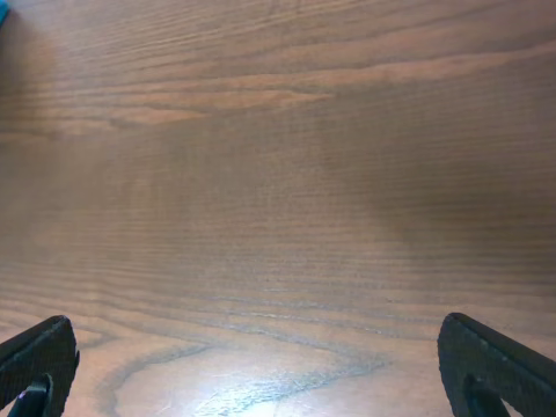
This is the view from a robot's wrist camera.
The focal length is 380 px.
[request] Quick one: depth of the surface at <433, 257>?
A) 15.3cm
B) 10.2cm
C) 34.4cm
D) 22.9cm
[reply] D)
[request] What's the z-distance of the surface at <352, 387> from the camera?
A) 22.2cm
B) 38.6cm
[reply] A)
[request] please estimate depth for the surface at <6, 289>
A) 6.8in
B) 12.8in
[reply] B)
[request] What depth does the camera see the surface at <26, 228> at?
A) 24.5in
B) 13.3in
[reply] B)
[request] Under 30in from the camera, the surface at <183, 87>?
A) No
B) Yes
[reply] B)
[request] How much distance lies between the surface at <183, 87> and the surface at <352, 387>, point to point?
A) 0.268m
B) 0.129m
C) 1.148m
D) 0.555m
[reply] A)
